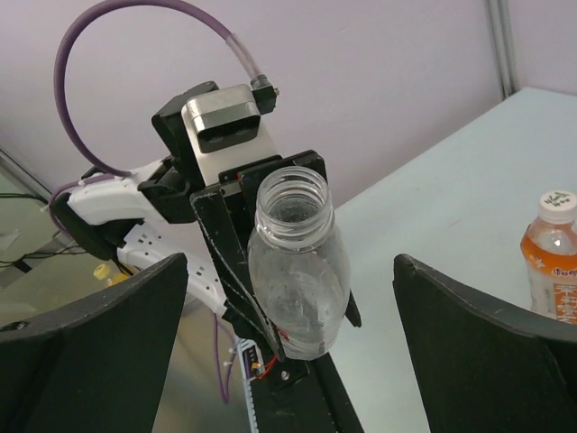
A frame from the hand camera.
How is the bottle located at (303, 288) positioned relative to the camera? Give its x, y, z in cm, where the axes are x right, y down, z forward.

(0.5, 3.5, 17.7)

